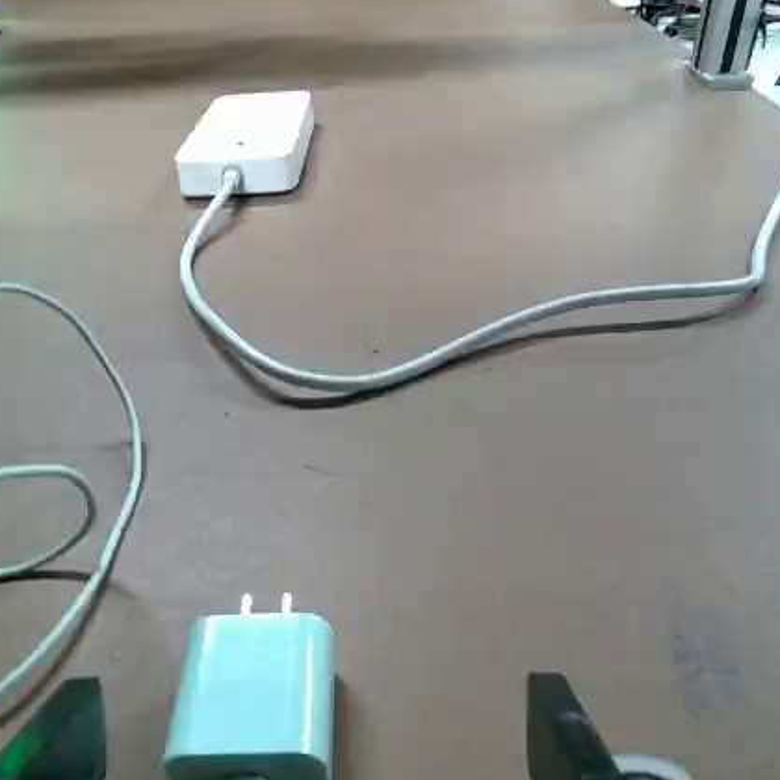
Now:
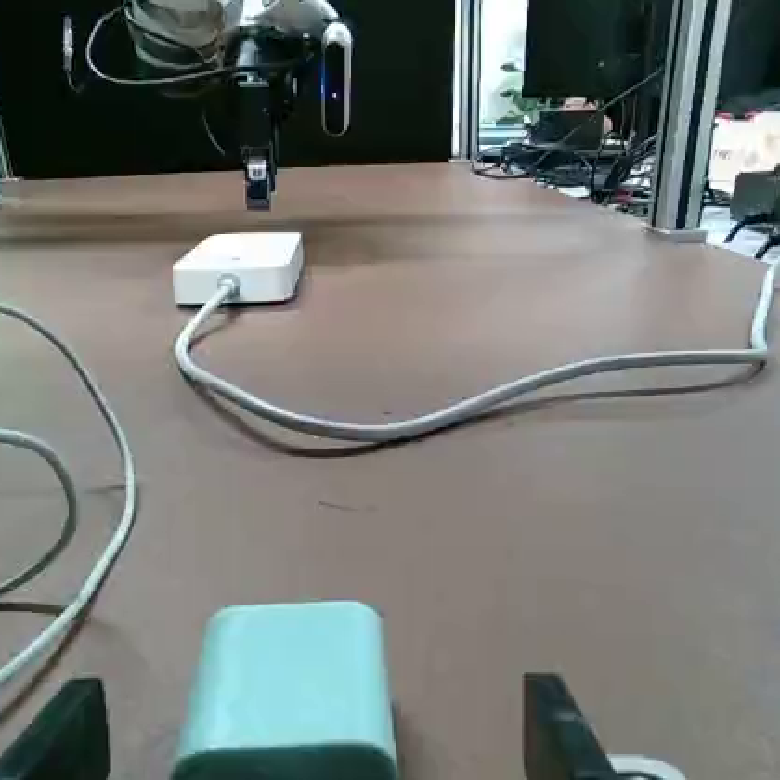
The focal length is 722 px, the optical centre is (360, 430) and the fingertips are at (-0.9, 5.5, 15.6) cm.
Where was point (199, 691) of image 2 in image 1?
[181, 698]
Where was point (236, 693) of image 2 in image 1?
[208, 705]
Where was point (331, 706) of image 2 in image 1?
[280, 720]
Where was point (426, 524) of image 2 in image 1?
[397, 492]
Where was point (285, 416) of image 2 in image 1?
[275, 368]
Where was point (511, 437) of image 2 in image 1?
[491, 382]
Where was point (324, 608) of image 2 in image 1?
[284, 620]
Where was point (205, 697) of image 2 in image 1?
[184, 704]
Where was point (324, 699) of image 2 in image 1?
[275, 713]
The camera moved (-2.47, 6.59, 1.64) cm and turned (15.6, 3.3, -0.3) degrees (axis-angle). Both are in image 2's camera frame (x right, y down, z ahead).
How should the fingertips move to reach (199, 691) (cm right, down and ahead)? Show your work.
In image 1: (181, 698)
Lens distortion: small
Without the rotation = (181, 698) rotated by (-15.6, -3.3, 0.3) degrees = (101, 961)
Parallax in y = 961 − 691 = 270 px
Pixels from centre = 961 − 430 = 531 px
Depth = (focal length × move down − pixels from centre × move ahead) ÷ parallax = (722 × 6.59 − 531 × 1.64) ÷ 270 = (4757.98 − 870.84) ÷ 270 = 3887.14 ÷ 270 = 14.4 cm
Right of the camera = (x − centre x) × depth ÷ focal length = (199 − 360) × 14.4 ÷ 722 = -3.2 cm
Down from the camera = (y − centre y) × depth ÷ focal length = (691 − 430) × 14.4 ÷ 722 = 5.2 cm
Offset = (right, down, depth) − fingertips = (-3.2, 5.2, 14.4) − (-0.9, 5.5, 15.6) = (-2.3, -0.3, -1.2) cm
Would the fingertips close on that exact spot? maybe
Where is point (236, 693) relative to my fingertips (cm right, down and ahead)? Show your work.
In image 1: (208, 705)
Lens distortion: small
Without the rotation = (208, 705) rotated by (-15.6, -3.3, 0.3) degrees = (133, 969)
Parallax in y = 969 − 693 = 276 px
Pixels from centre = 969 − 430 = 539 px
Depth = (focal length × move down − pixels from centre × move ahead) ÷ parallax = (722 × 6.59 − 539 × 1.64) ÷ 276 = (4757.98 − 883.96) ÷ 276 = 3874.02 ÷ 276 = 14.0 cm
Right of the camera = (x − centre x) × depth ÷ focal length = (236 − 360) × 14.0 ÷ 722 = -2.4 cm
Down from the camera = (y − centre y) × depth ÷ focal length = (693 − 430) × 14.0 ÷ 722 = 5.1 cm
Offset = (right, down, depth) − fingertips = (-2.4, 5.1, 14.0) − (-0.9, 5.5, 15.6) = (-1.5, -0.4, -1.6) cm
Would the fingertips close on that exact spot? yes
